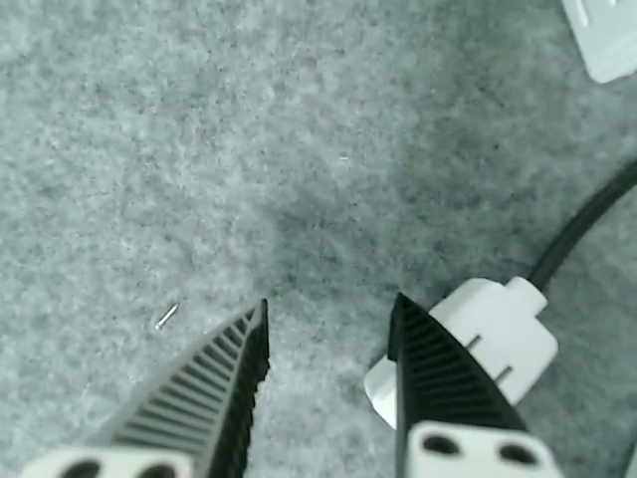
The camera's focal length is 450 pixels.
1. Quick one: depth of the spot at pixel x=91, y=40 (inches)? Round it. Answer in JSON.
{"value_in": 5}
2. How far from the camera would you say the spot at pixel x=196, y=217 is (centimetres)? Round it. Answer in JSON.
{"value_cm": 14}
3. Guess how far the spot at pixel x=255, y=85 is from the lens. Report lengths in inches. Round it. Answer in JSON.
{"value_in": 5}
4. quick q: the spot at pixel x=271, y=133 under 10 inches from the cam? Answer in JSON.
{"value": true}
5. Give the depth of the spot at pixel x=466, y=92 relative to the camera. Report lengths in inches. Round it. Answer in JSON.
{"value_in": 5}
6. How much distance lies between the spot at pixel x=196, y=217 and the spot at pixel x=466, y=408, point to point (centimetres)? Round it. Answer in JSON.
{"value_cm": 9}
